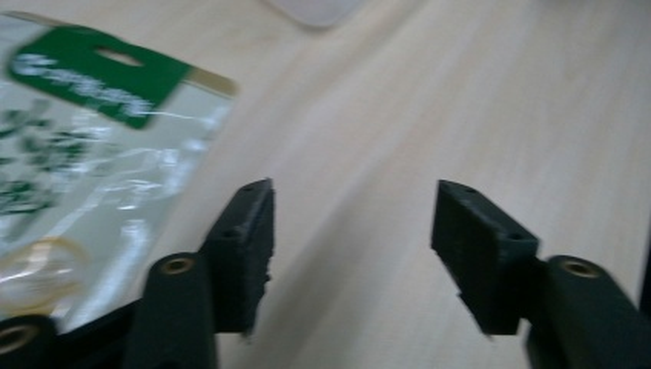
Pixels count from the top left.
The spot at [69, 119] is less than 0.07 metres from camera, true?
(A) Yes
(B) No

(B)

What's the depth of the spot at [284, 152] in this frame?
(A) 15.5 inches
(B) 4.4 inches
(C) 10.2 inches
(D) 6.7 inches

(D)

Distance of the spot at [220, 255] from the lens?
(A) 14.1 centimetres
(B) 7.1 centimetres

(B)

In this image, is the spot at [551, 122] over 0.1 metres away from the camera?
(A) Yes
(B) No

(A)

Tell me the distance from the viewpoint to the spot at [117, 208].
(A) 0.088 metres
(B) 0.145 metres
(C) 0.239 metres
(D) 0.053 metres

(B)

